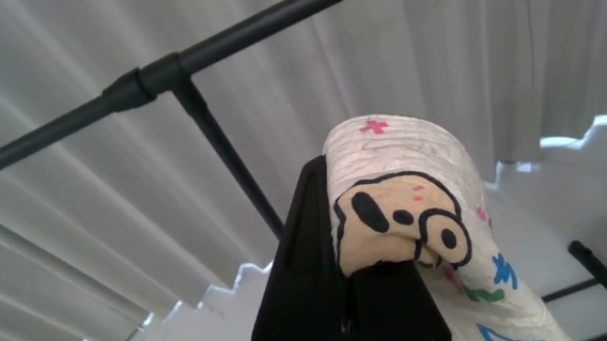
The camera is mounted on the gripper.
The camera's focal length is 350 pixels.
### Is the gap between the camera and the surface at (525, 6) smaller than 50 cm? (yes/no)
No.

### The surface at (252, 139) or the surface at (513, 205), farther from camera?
The surface at (513, 205), I'd say.

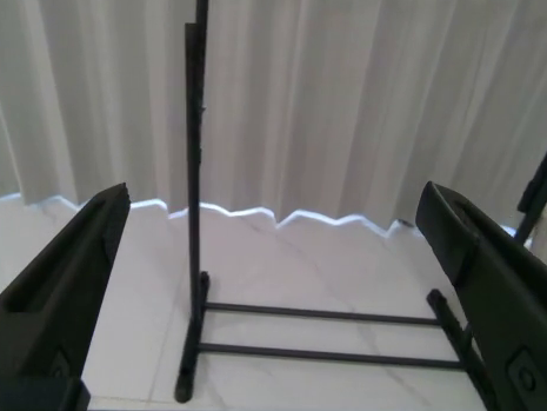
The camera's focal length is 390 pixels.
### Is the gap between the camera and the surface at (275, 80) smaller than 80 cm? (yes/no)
No.

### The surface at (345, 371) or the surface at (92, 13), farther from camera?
The surface at (92, 13), I'd say.

